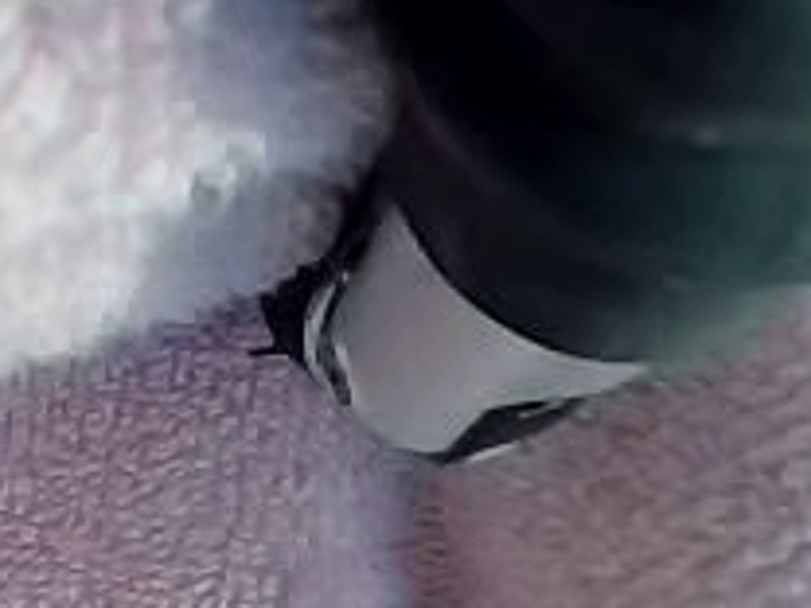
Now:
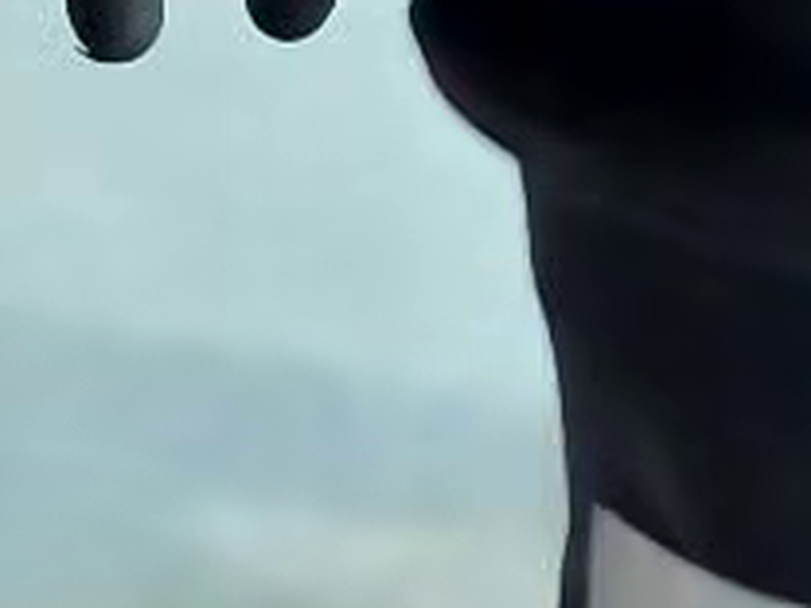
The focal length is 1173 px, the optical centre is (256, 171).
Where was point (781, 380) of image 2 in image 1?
on the gripper
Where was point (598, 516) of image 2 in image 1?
on the gripper
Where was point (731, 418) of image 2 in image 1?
on the gripper
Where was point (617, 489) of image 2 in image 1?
on the gripper
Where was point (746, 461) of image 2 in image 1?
on the gripper
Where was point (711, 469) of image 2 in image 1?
on the gripper
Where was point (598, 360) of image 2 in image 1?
on the gripper
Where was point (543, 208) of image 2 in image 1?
on the gripper
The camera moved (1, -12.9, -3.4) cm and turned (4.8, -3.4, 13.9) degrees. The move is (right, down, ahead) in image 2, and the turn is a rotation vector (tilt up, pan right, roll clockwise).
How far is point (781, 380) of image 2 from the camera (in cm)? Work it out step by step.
In image 1: it moves with the camera, so can't triangulate
Estimated depth ≈ 6.0 cm
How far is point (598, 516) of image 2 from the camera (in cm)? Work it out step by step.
In image 1: it moves with the camera, so can't triangulate
Estimated depth ≈ 7.4 cm
